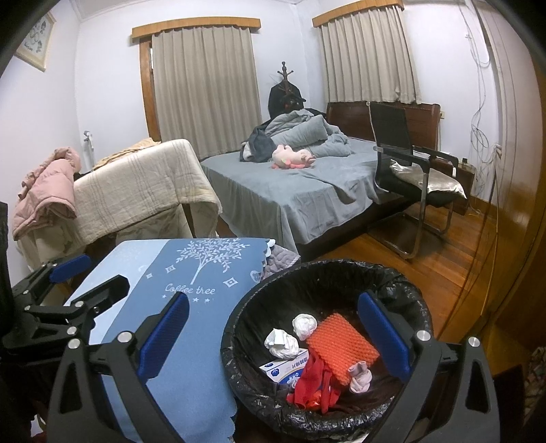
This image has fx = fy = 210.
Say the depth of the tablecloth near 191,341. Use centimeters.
about 31.5 cm
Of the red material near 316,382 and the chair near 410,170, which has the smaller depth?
the red material
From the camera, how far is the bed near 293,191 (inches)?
about 40.2 in
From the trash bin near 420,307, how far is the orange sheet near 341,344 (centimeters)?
about 16.7 cm
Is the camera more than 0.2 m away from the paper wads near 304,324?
yes
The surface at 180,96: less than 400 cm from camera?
yes
